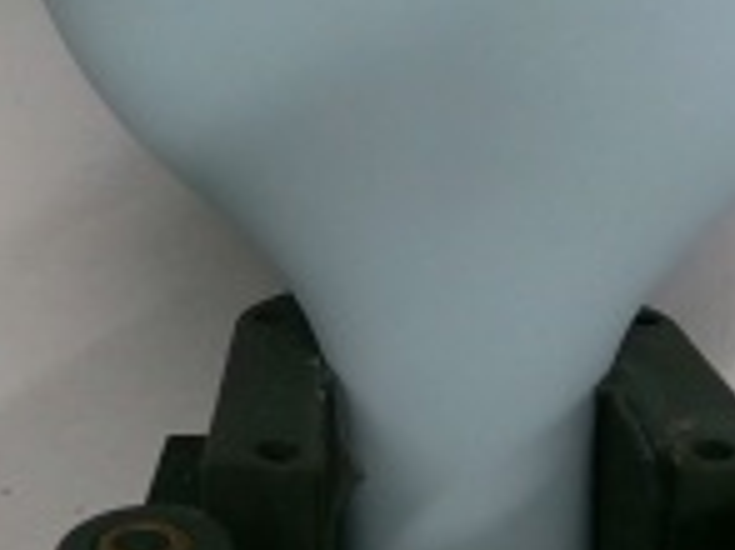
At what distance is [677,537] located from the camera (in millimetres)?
74

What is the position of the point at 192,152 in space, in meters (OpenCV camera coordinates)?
(-0.012, -0.008, 0.074)

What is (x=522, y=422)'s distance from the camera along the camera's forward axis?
78 millimetres

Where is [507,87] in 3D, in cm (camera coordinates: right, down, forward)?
(0.9, -1.2, 7.2)

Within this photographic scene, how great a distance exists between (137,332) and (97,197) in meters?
0.015

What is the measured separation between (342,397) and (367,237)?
14mm

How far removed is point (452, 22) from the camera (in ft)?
0.233

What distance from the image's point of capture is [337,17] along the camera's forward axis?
71 mm

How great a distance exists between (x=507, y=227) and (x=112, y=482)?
61mm

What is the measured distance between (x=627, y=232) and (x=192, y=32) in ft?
0.104

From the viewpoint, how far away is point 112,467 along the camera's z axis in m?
0.115

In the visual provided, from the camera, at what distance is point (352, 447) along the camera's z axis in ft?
0.268

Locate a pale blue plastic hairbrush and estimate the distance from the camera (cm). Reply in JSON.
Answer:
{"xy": [492, 107], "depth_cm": 7.2}

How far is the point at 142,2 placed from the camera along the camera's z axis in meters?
0.071

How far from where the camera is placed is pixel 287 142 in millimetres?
72
